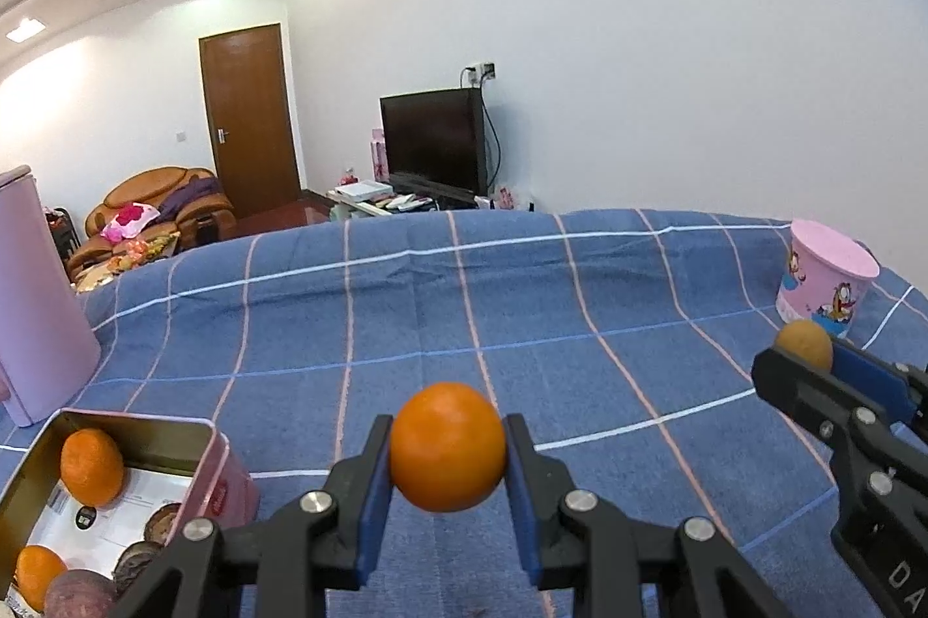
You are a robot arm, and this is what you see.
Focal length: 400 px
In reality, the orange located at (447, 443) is 0.03 metres wide.
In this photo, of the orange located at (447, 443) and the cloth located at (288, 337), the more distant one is the cloth.
